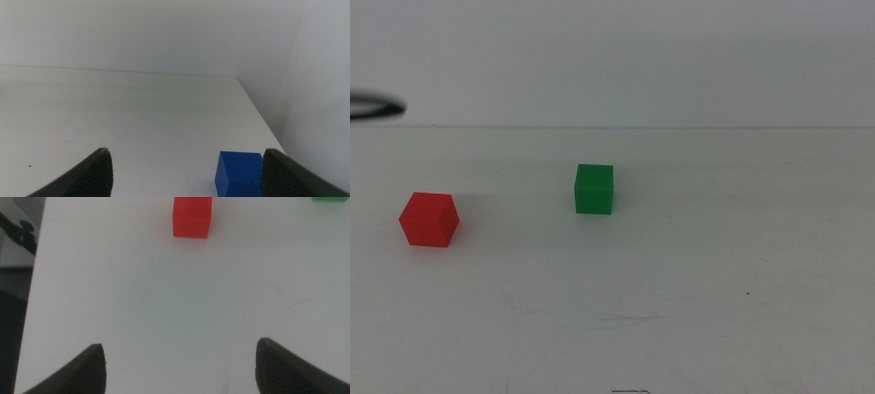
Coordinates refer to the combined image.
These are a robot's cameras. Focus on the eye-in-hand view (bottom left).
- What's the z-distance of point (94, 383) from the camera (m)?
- Point (94, 383) sits about 0.103 meters away.
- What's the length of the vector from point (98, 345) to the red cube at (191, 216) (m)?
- Around 0.254 meters, point to point.
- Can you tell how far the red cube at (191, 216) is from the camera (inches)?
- 12.8 inches or so.
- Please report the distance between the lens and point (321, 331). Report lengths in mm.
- Depth: 321 millimeters.
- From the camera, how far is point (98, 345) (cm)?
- Approximately 11.0 centimeters.
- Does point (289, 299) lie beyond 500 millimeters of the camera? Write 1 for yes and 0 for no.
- 0
